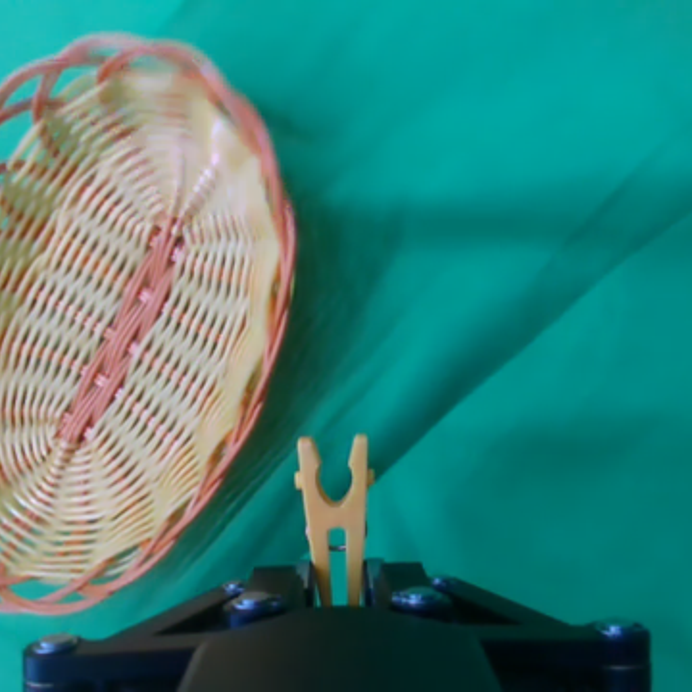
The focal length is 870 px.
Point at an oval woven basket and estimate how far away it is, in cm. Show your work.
Position in the image: (91, 320)
Opposite edges: (11, 611), (168, 42)
Size in the image = √((168 − 11)² + (611 − 42)²) = 590 px
Physical size ≈ 21.3 cm
Depth = focal length × physical size ÷ size in the image = 870 × 21.3 ÷ 590 = 31.4 cm
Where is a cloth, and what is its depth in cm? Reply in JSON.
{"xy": [625, 191], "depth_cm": 26.6}
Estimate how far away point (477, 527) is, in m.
0.298
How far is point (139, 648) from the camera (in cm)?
11.7
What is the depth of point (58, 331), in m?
0.346
